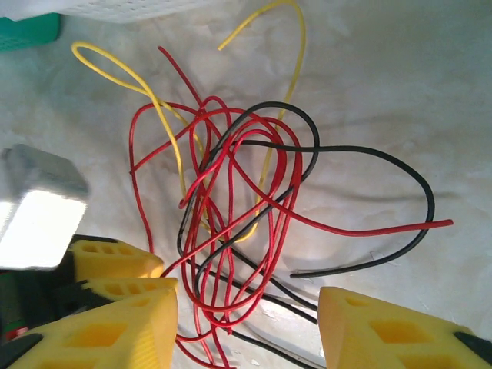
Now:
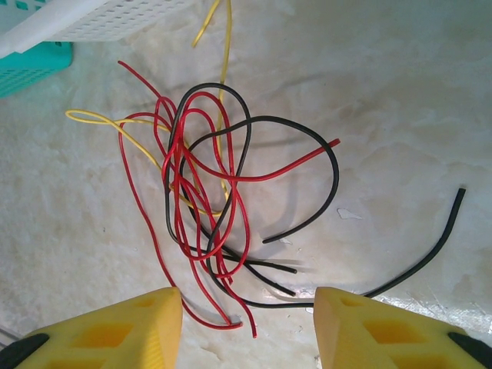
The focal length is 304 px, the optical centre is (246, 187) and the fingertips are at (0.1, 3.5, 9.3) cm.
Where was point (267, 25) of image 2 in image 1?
[313, 41]
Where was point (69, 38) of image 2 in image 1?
[71, 12]
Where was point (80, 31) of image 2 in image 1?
[90, 7]
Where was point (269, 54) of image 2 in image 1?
[313, 72]
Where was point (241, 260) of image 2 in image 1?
[255, 293]
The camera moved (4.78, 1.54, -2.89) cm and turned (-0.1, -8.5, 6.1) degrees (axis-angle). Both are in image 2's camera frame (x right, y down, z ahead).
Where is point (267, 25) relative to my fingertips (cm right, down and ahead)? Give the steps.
In image 1: (313, 41)
Lens distortion: small
Without the rotation = (313, 41) rotated by (0.1, 8.5, -6.1) degrees = (345, 25)
Parallax in x = 345 - 267 = 78 px
Pixels from centre = 345 - 246 = 99 px
Depth = (focal length * move right - pixels from centre * move ahead) / parallax = (304 * 4.78 - 99 * (-2.89)) / 78 = (1453.12 - (-286.11)) / 78 = 1739.23 / 78 = 22.3 cm
Right of the camera = (x - centre x) * depth / focal length = (267 - 246) * 22.3 / 304 = 1.5 cm
Down from the camera = (y - centre y) * depth / focal length = (25 - 187) * 22.3 / 304 = -11.9 cm
Offset = (right, down, depth) - fingertips = (1.5, -11.9, 22.3) - (0.1, 3.5, 9.3) = (1.4, -15.4, 13.0) cm
Between the fingers? no
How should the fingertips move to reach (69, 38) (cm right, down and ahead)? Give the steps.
In image 1: (71, 12)
Lens distortion: small
Without the rotation = (71, 12) rotated by (0.1, 8.5, -6.1) degrees = (111, 40)
Parallax in x = 111 - 69 = 42 px
Pixels from centre = 111 - 246 = -135 px
Depth = (focal length * move right - pixels from centre * move ahead) / parallax = (304 * 4.78 - (-135) * (-2.89)) / 42 = (1453.12 - 390.15) / 42 = 1062.97 / 42 = 25.3 cm
Right of the camera ~ -15.0 cm
Down from the camera ~ -12.5 cm
Offset = (right, down, depth) - fingertips = (-15.0, -12.5, 25.3) - (0.1, 3.5, 9.3) = (-15.1, -16.0, 16.0) cm
Between the fingers? no
